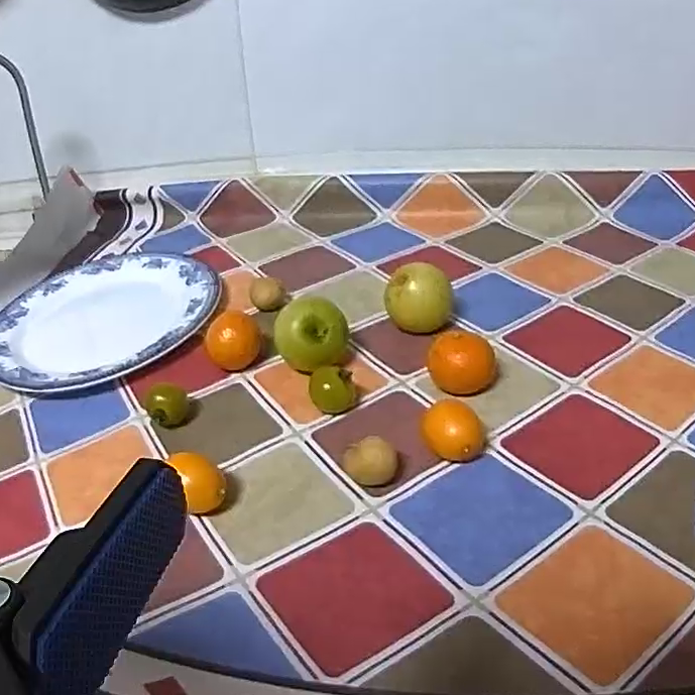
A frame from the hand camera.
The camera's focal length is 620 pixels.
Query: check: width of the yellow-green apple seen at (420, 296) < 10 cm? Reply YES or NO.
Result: YES
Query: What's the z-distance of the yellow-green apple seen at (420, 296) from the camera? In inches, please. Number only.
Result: 16.7
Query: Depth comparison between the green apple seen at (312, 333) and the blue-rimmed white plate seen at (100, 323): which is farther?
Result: blue-rimmed white plate
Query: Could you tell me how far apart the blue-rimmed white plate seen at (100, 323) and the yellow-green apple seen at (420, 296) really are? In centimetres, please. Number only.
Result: 27.3
